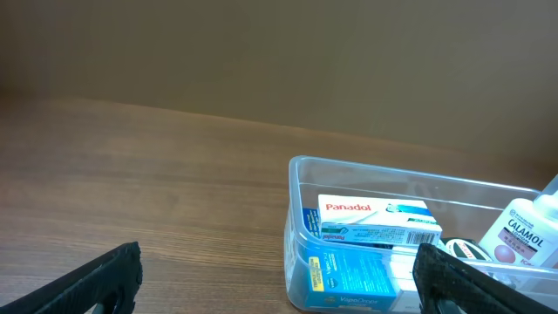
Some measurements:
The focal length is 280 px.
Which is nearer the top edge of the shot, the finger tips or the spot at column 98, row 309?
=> the finger tips
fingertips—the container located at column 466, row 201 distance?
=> 33.5 cm
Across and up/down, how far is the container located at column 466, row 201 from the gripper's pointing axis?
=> 22.7 cm to the right, then 12.6 cm down
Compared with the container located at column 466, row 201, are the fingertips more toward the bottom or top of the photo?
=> bottom
